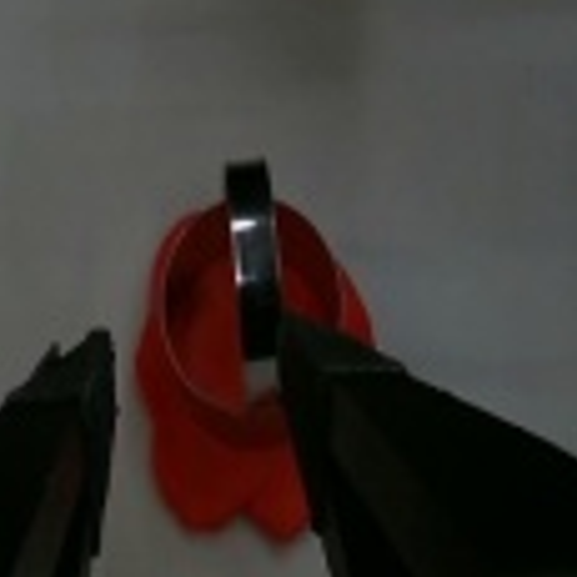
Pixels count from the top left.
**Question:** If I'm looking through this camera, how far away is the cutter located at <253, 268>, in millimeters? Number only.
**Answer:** 212

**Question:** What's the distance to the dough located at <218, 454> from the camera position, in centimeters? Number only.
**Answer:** 25.8

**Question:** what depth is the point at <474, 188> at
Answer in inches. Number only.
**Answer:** 11.8

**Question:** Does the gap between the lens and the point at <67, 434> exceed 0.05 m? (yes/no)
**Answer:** yes

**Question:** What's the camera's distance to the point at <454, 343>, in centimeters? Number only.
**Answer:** 28.4

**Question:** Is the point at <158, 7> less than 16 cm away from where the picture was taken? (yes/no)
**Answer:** no

